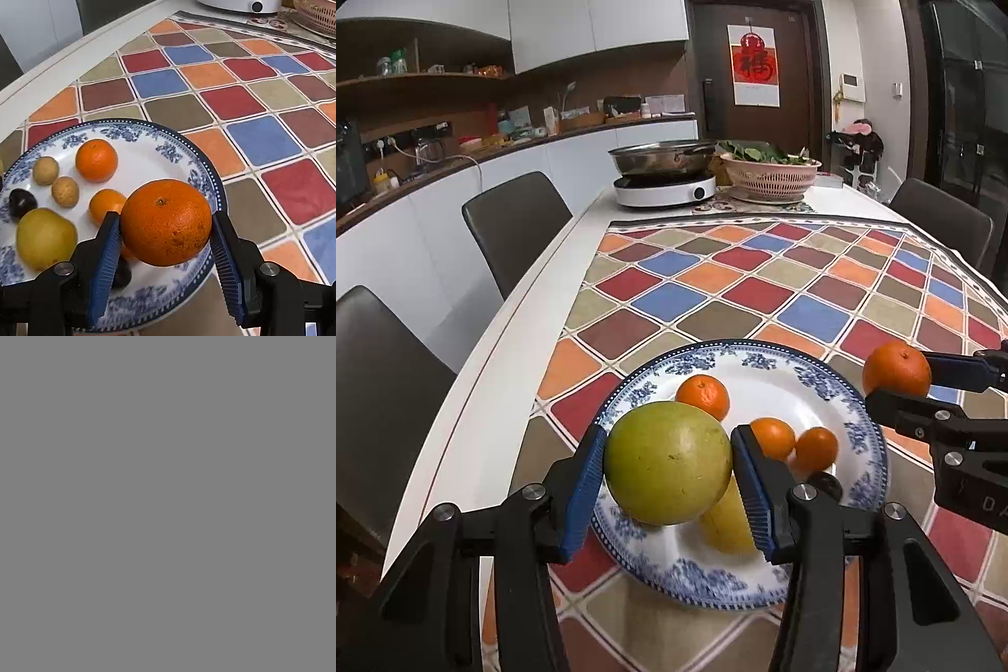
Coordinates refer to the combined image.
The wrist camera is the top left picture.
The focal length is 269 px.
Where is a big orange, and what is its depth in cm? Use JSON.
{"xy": [166, 222], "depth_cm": 9.8}
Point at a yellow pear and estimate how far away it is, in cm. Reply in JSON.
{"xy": [45, 239], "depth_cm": 16.3}
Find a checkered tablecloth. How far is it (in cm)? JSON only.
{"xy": [314, 129], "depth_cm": 29.9}
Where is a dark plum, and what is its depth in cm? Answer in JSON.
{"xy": [22, 204], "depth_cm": 20.6}
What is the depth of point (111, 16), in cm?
75.0
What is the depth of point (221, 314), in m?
0.163
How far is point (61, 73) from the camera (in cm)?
40.9
